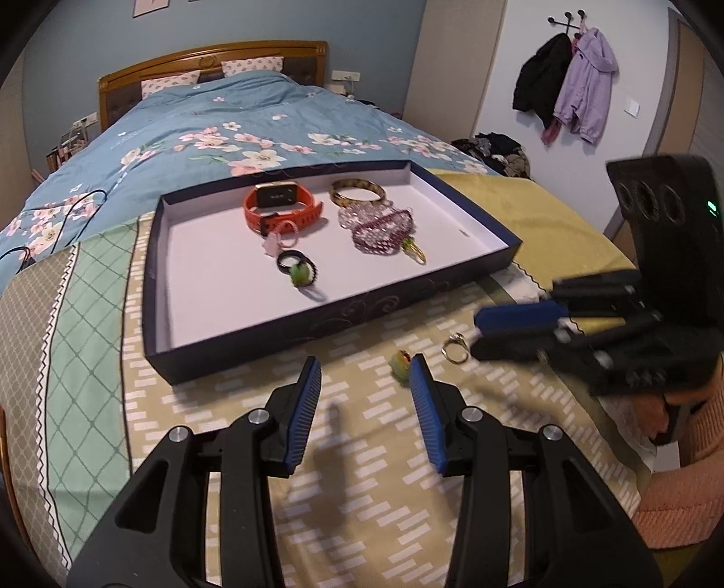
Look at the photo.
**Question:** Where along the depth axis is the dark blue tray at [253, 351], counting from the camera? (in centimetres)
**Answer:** 14.1

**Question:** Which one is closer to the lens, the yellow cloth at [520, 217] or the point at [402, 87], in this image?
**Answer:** yellow cloth at [520, 217]

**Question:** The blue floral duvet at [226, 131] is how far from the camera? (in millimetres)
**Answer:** 630

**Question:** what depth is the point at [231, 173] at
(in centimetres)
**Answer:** 42.0

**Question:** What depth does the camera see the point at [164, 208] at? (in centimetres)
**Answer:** 20.9

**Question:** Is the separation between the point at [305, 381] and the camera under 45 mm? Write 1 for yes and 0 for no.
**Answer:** 0

